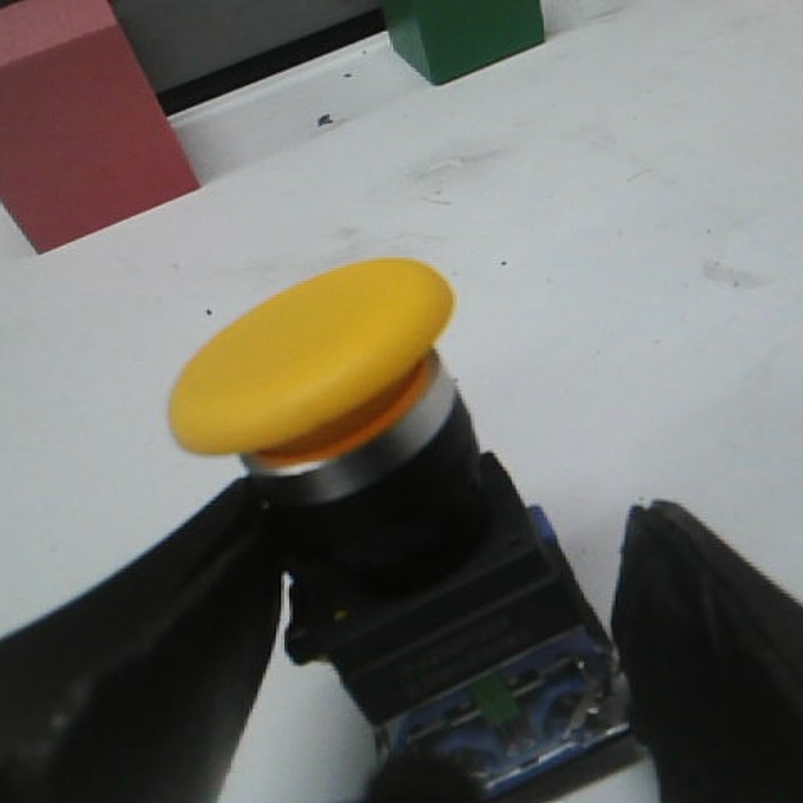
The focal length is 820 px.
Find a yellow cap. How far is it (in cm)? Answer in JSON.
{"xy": [320, 363], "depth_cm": 9.7}
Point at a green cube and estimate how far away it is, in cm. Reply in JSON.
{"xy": [445, 37], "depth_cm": 30.4}
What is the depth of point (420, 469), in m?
0.101
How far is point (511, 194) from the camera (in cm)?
25.2
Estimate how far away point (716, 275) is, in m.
0.207
